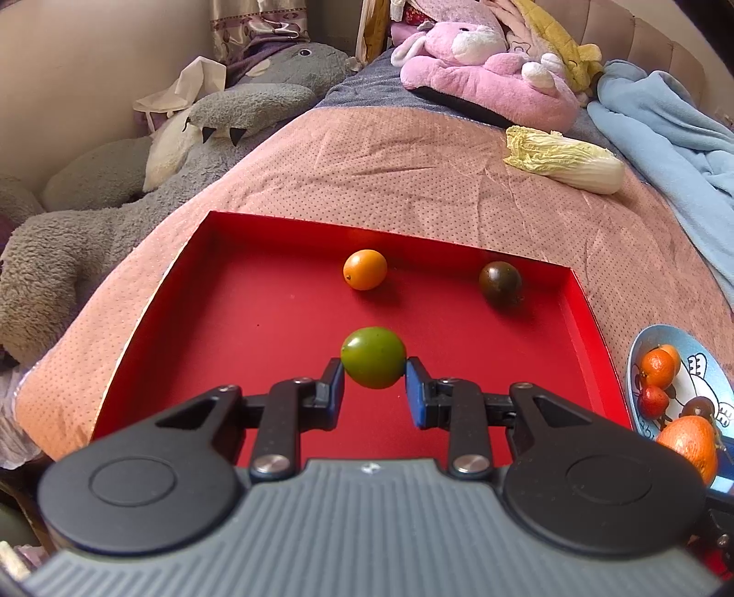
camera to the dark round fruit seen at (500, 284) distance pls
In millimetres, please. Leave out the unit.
258
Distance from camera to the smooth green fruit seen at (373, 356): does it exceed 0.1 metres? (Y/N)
Y
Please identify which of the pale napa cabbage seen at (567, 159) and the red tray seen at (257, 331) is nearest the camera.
red tray
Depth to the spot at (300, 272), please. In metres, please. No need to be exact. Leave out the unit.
0.27
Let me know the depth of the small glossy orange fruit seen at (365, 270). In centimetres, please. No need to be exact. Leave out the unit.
25
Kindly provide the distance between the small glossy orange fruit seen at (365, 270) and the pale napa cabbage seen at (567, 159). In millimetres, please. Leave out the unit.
391
